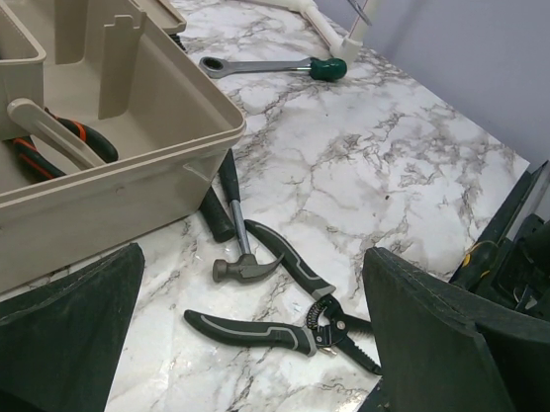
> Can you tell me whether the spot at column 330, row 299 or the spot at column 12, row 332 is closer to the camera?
spot at column 12, row 332
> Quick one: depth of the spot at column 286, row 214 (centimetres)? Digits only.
40.1
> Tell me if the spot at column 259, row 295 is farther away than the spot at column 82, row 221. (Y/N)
Y.
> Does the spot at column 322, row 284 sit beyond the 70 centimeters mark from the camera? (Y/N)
N.
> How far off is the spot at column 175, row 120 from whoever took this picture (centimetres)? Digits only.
35.0
